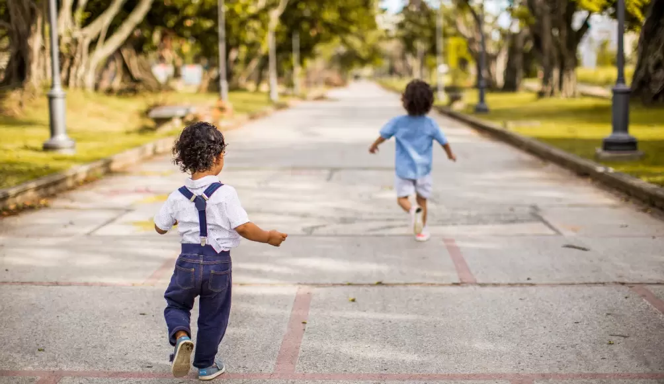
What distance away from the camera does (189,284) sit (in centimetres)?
406

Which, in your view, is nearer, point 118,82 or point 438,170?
point 438,170

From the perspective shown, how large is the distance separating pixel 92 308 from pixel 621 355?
130 inches

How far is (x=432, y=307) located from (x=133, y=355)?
6.46ft

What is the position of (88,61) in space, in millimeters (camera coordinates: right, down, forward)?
(-7800, -4159, 26828)

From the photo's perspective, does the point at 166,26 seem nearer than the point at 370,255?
No

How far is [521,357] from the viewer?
4465 mm

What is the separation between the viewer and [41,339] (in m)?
4.84

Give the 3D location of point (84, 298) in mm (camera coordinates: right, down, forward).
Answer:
(-1705, 731, 5770)

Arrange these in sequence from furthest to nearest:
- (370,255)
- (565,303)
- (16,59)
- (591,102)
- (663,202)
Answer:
(591,102) > (16,59) > (663,202) > (370,255) > (565,303)

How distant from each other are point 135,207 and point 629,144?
25.0 ft

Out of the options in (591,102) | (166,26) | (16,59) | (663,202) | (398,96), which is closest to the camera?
(663,202)

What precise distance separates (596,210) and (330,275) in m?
4.04

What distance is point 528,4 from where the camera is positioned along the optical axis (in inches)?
1452

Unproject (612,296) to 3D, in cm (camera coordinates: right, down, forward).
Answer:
(189, 71, 566)

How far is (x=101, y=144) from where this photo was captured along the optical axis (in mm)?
16312

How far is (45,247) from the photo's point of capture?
7430 millimetres

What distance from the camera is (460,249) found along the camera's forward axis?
24.0ft

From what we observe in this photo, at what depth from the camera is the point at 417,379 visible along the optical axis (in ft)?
13.7

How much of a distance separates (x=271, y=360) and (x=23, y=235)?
14.5ft

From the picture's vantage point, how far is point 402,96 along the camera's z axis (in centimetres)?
773

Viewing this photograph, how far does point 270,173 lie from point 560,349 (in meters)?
8.60
